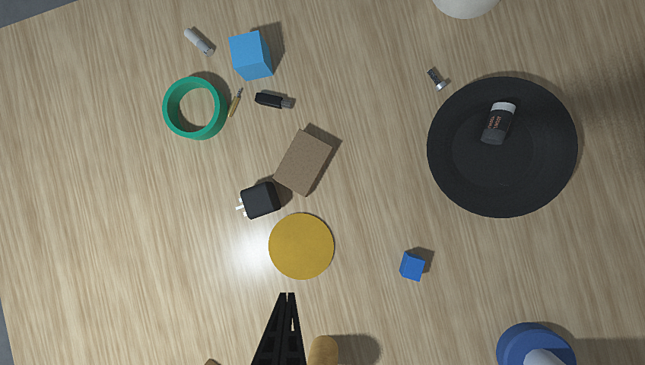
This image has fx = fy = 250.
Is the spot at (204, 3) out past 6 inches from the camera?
yep
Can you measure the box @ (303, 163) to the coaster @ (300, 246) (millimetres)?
approx. 126 millimetres
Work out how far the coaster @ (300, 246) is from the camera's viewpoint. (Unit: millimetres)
approx. 377 millimetres
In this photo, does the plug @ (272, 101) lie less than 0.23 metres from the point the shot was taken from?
nope
